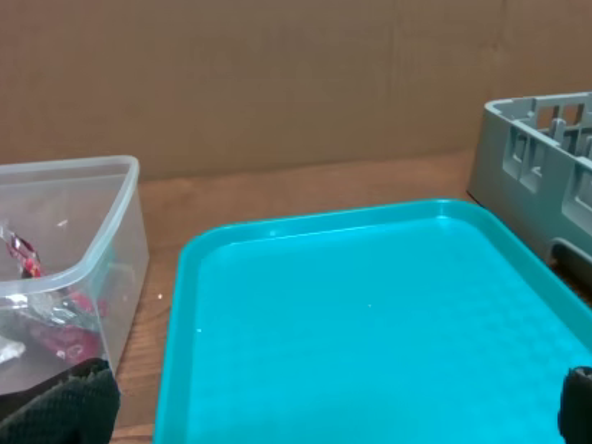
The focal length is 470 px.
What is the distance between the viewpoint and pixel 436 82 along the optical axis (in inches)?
23.00

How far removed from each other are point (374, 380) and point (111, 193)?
0.272 meters

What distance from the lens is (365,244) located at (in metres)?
0.446

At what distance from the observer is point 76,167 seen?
40.7 cm

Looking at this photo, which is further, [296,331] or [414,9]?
[414,9]

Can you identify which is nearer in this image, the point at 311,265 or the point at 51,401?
the point at 51,401

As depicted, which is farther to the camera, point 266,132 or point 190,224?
point 266,132

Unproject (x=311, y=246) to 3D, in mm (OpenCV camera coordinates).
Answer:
(15, 23, 451)

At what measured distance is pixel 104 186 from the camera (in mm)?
416

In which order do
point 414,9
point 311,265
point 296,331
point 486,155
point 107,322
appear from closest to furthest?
point 107,322, point 296,331, point 311,265, point 486,155, point 414,9

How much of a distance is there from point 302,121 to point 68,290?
38.7 centimetres

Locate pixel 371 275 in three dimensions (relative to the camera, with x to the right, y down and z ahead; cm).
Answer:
(6.6, 4.6, 40.3)

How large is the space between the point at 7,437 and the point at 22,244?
0.349m

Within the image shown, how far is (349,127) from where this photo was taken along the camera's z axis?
60.2 cm

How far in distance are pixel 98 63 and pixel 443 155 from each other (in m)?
0.437

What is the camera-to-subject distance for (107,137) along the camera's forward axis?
57.8 centimetres

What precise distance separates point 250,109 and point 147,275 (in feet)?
0.812

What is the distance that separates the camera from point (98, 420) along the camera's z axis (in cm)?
9.3

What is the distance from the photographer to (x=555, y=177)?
38.1 centimetres

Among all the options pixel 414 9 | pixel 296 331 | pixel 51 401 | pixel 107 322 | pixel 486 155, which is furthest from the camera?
pixel 414 9

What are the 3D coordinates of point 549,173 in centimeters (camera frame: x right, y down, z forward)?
(22.1, -4.3, 38.6)

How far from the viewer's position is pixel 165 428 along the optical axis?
10.84 inches
